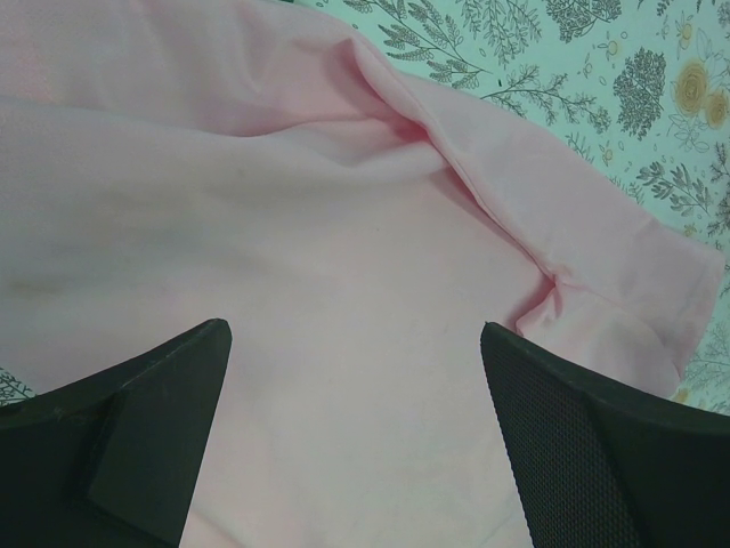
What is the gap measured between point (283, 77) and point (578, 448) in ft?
0.677

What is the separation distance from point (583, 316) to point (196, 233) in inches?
11.66

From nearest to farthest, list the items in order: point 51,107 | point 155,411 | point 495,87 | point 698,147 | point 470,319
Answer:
point 155,411
point 51,107
point 495,87
point 470,319
point 698,147

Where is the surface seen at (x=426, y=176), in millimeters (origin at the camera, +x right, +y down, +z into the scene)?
(42, -61, 267)

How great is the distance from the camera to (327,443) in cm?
27.9

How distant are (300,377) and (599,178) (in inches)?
10.17

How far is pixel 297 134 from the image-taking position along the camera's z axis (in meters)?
0.223

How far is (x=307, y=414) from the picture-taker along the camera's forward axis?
0.269 meters

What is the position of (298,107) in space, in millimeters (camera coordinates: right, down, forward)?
(-30, -87, 228)

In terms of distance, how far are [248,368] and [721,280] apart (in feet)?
1.481

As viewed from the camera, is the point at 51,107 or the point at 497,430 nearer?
the point at 51,107

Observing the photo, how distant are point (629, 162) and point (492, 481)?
0.268 metres

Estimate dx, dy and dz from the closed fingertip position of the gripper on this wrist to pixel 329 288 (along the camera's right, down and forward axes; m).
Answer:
(-0.014, -0.012, 0.108)

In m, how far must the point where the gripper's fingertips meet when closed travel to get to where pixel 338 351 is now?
0.122

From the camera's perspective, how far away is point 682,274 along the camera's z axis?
39.7cm

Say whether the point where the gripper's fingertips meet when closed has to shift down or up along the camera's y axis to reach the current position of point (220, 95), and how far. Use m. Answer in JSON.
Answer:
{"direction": "up", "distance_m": 0.099}

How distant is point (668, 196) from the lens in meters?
0.366

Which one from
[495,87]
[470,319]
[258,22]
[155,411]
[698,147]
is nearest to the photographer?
[155,411]

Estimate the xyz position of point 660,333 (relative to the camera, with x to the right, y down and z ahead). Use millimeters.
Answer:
(278, 51, 404)

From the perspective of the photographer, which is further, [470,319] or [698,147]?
[698,147]

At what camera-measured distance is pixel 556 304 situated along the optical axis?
1.106ft

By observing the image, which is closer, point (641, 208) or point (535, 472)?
point (535, 472)

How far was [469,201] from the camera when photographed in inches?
11.19

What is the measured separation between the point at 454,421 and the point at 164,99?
26.9 centimetres

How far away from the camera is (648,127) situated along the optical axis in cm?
33.9

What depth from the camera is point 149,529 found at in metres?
0.095

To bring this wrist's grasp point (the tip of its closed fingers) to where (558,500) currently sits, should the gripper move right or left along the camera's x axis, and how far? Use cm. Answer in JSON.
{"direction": "right", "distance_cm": 4.3}
